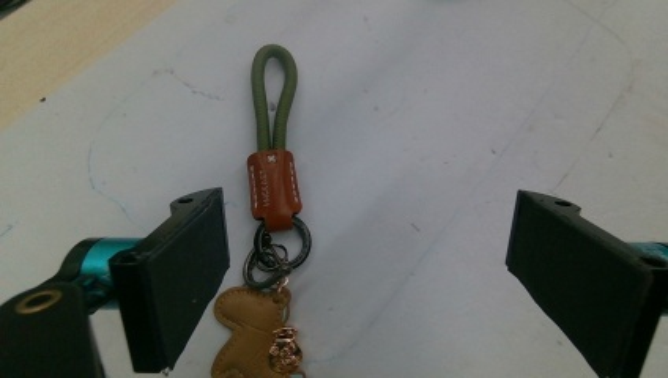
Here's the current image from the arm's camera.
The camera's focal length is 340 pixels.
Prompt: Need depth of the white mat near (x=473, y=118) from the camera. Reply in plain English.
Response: The scene depth at the white mat near (x=473, y=118) is 8 inches.

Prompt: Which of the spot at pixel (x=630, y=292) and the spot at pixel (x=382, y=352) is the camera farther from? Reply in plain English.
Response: Of the spot at pixel (x=630, y=292) and the spot at pixel (x=382, y=352), the one sitting further away is the spot at pixel (x=382, y=352).

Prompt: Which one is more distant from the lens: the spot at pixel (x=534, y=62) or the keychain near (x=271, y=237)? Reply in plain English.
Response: Of the spot at pixel (x=534, y=62) and the keychain near (x=271, y=237), the more distant from the viewpoint is the spot at pixel (x=534, y=62).

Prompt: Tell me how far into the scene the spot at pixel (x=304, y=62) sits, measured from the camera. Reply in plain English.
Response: From where the picture was taken, the spot at pixel (x=304, y=62) is about 8 inches away.

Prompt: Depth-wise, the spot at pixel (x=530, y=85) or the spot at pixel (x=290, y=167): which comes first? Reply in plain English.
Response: The spot at pixel (x=530, y=85) and the spot at pixel (x=290, y=167) differ in depth, and the closer of them is the spot at pixel (x=290, y=167).

